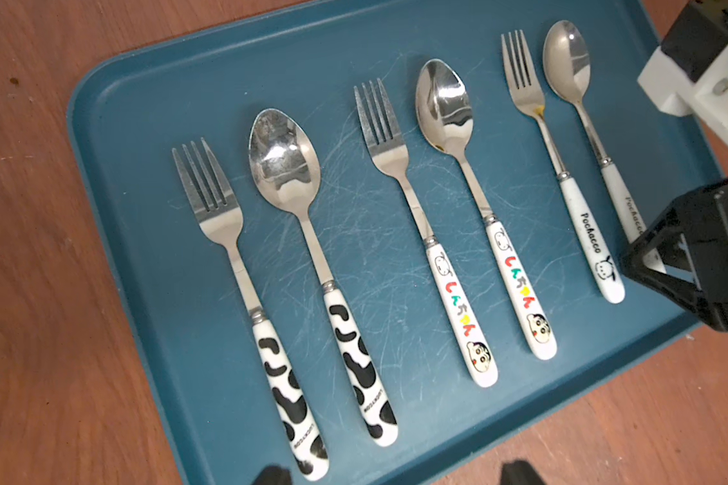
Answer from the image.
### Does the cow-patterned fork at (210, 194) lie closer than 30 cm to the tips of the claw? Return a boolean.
True

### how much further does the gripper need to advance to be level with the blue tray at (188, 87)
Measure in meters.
0.197

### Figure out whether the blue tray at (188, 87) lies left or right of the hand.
left

